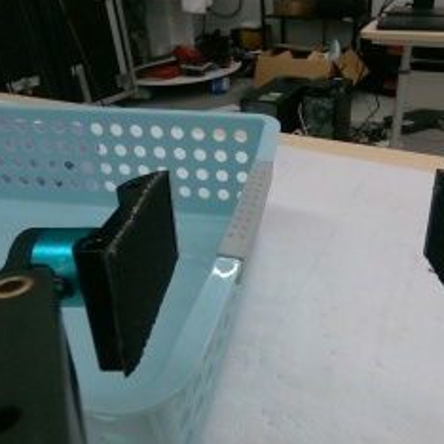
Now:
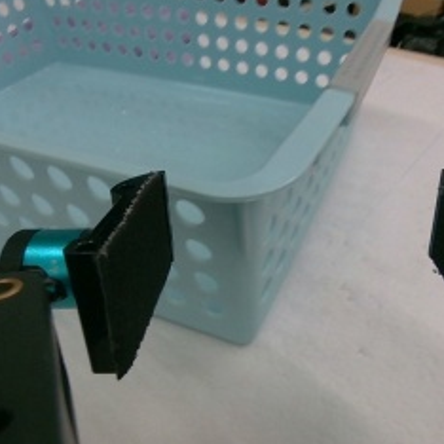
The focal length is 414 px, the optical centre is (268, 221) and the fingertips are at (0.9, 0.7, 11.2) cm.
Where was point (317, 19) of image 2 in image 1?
[210, 145]
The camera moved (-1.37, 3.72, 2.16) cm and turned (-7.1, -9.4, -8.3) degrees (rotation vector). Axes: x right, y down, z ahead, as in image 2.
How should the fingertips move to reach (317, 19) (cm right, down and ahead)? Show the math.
In image 1: (210, 145)
Lens distortion: small
Corrected for the turn = (210, 145) rotated by (7.1, 9.4, 8.3) degrees = (293, 88)
Parallax in y = 88 - 19 = 69 px
Pixels from centre = 88 - 221 = -133 px
Depth = (focal length × move down - pixels from centre × move ahead) / parallax = (414 × 3.72 - (-133) × 2.16) / 69 = (1540.08 - (-287.28)) / 69 = 1827.36 / 69 = 26.5 cm
Right of the camera = (x - centre x) × depth / focal length = (317 - 268) × 26.5 / 414 = 3.1 cm
Down from the camera = (y - centre y) × depth / focal length = (19 - 221) × 26.5 / 414 = -12.9 cm
From the fingertips = (right, down, depth) - fingertips = (3.1, -12.9, 26.5) - (0.9, 0.7, 11.2) = (2.2, -13.6, 15.3) cm
Would the fingertips close on that exact spot? no
